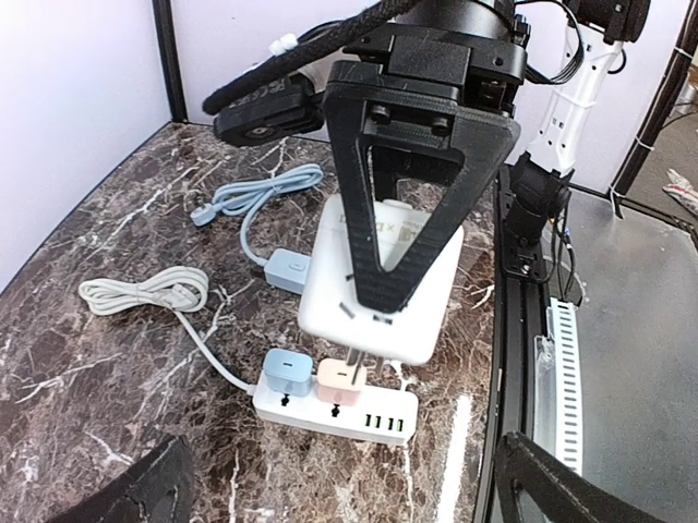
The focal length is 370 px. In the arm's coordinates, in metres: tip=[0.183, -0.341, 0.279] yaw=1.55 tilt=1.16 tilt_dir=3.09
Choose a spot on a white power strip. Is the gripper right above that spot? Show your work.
White power strip: pixel (384, 413)
Spot straight below the gripper: (329, 518)
Offset right in the image: about 0.052 m
Offset up in the image: about 0.098 m
Image right, in the arm's axes = (cos(yaw), sin(yaw)) = (cos(1.55), sin(1.55)) = (0.021, 1.000)
Image up, in the arm's axes = (-sin(yaw), cos(yaw)) = (-1.000, 0.021)
Move = offset right * image right + offset up * image up = 0.052 * (0.021, 1.000) + 0.098 * (-1.000, 0.021) = (-0.097, 0.054) m
Goal = tip + move = (0.183, -0.341) + (-0.097, 0.054) = (0.086, -0.287) m
Length of the move = sqrt((-0.097)^2 + 0.054^2) = 0.111 m
Lined up (within 0.02 m)? 0.111 >= 0.02, so no
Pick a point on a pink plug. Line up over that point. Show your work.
Pink plug: pixel (335, 375)
Spot straight below the gripper: (329, 518)
Offset right in the image: about 0.004 m
Offset up in the image: about 0.119 m
Image right, in the arm's axes = (cos(yaw), sin(yaw)) = (cos(1.55), sin(1.55)) = (0.021, 1.000)
Image up, in the arm's axes = (-sin(yaw), cos(yaw)) = (-1.000, 0.021)
Move = offset right * image right + offset up * image up = 0.004 * (0.021, 1.000) + 0.119 * (-1.000, 0.021) = (-0.119, 0.006) m
Goal = tip + move = (0.183, -0.341) + (-0.119, 0.006) = (0.064, -0.335) m
Length of the move = sqrt((-0.119)^2 + 0.006^2) = 0.119 m
Lined up before the move (within 0.02 m)? 0.119 >= 0.02, so no
